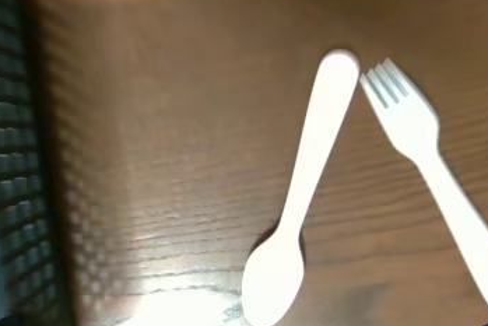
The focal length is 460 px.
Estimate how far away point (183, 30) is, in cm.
25.6
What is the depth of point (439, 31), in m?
0.251
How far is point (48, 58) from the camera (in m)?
0.260
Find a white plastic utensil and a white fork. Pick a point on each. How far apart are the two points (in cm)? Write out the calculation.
White plastic utensil: at (276, 265), depth ≈ 26.9 cm
White fork: at (408, 119), depth ≈ 25.7 cm
Gap across the image ≈ 11.3 cm
Depth gap = 26.9 − 25.7 = 1.2 cm
Total distance = √(gap across the image² + depth gap²) = √(11.3² + 1.2²) = 11.4 cm
